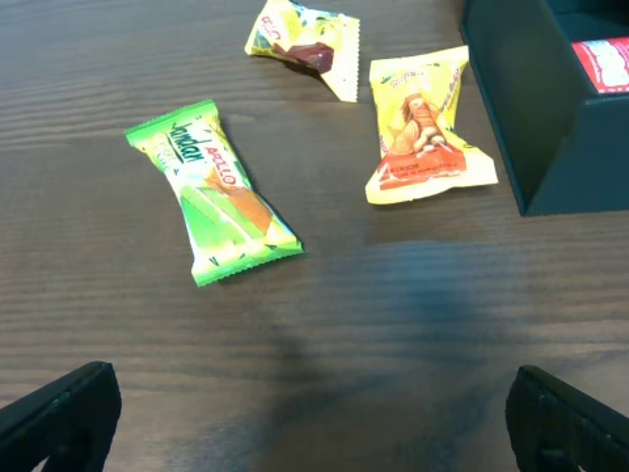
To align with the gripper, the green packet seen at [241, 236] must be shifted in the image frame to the right.
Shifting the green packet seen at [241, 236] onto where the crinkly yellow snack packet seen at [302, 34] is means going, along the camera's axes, 2.8 cm to the right, 13.9 cm up and 7.9 cm forward.
